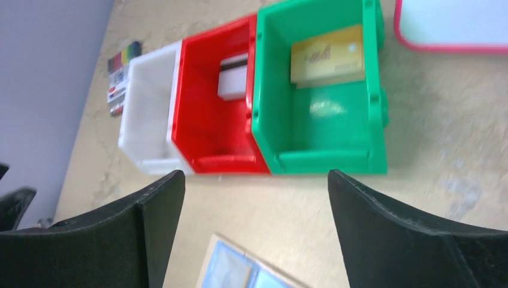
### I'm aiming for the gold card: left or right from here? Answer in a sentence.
With the gripper as reference, the gold card sits to the right.

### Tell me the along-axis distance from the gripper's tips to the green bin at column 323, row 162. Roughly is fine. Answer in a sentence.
Depth-wise, along the approach, the green bin lies in front of the fingers by 7 cm.

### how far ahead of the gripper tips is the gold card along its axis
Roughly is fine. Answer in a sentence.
Projected onto the approach axis, the distance from the fingertips to the gold card comes to 19 cm.

